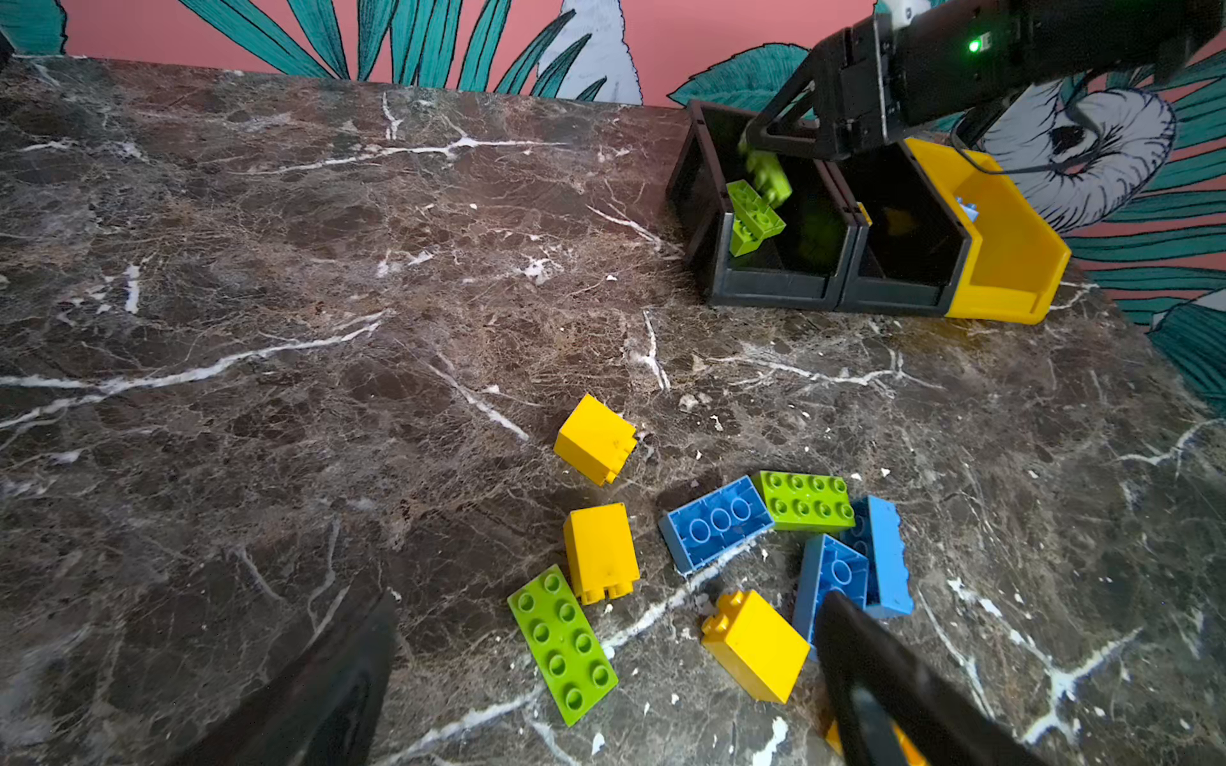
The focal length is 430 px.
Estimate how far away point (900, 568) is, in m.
0.265
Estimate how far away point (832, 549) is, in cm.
27.8
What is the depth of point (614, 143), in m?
0.475
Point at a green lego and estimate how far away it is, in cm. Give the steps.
Location: (564, 645)
Opposite edges: (535, 659), (591, 630)
Span in the image = sqrt((591 - 535)^2 + (659 - 630)^2) = 63 px
True span: about 3.1 cm
Depth = focal length * true span / span in the image = 430 * 3.1 / 63 = 21.2 cm
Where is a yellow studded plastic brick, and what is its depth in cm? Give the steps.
Location: (594, 445)
Opposite edges: (567, 420), (624, 462)
Span in the image = sqrt((624 - 567)^2 + (462 - 420)^2) = 71 px
True span: about 4.3 cm
Depth = focal length * true span / span in the image = 430 * 4.3 / 71 = 26.0 cm
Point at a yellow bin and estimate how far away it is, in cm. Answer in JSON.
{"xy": [1019, 253], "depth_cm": 44.0}
